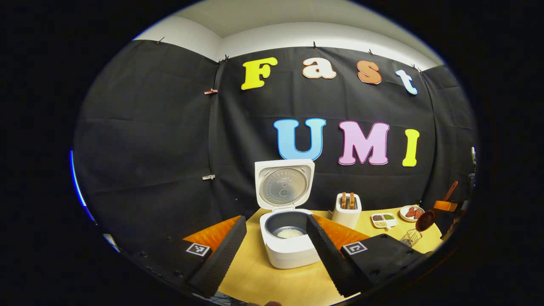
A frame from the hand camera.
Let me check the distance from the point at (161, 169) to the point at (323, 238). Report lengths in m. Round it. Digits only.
0.85
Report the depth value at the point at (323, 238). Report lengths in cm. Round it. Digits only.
9
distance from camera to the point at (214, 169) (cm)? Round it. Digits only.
96
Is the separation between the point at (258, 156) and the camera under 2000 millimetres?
yes
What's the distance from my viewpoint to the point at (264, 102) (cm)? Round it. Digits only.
85
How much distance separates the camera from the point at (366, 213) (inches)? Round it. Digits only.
25
